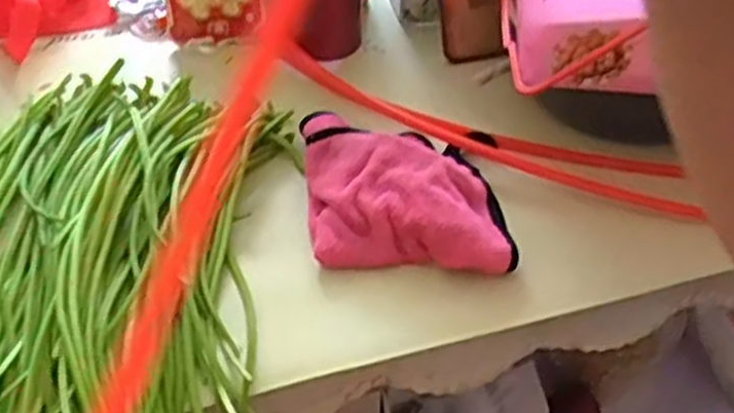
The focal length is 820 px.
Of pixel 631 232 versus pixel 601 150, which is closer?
pixel 631 232

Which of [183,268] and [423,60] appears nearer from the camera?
[183,268]

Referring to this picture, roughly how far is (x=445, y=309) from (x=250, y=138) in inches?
7.62

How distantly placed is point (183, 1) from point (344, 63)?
0.152m

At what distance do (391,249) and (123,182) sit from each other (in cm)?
18.5

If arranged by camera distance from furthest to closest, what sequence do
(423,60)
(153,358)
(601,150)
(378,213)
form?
(423,60), (601,150), (378,213), (153,358)

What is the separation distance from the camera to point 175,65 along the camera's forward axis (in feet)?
2.425

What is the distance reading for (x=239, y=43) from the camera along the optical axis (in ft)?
2.435

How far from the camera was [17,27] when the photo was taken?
0.700m

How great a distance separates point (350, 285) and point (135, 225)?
14.3cm

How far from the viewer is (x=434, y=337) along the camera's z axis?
1.768 ft

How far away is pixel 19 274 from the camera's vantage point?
1.750ft

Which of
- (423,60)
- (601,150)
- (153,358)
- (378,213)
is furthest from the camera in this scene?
(423,60)

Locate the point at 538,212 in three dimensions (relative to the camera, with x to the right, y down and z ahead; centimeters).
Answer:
(12.9, 0.4, 60.9)

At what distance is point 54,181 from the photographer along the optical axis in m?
0.592

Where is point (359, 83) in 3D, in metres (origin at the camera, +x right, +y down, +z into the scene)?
(-0.007, -0.114, 0.760)

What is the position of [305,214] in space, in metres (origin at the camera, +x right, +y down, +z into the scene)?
(-0.043, 0.005, 0.587)

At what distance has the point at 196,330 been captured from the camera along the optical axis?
20.07 inches

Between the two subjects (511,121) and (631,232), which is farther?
(511,121)

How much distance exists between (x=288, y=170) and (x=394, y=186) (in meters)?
0.104

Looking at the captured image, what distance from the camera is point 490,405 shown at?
72.2 cm

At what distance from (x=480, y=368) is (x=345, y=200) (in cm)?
14.5

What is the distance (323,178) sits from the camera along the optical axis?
23.16 inches
